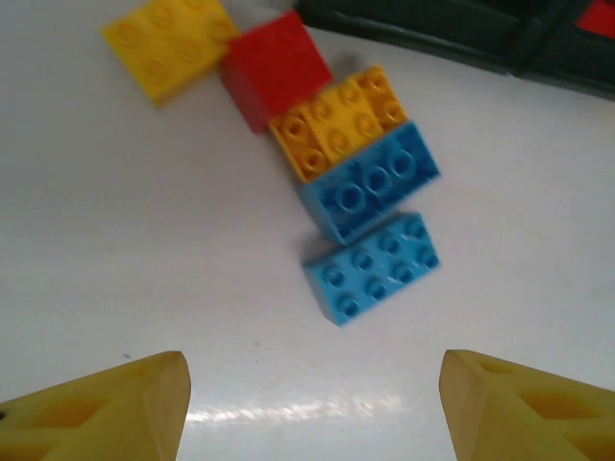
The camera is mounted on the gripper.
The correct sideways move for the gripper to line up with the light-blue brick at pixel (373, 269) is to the right.
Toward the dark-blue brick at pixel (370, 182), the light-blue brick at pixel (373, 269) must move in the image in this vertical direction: up.
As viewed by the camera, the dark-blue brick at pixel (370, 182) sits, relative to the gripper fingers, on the right.
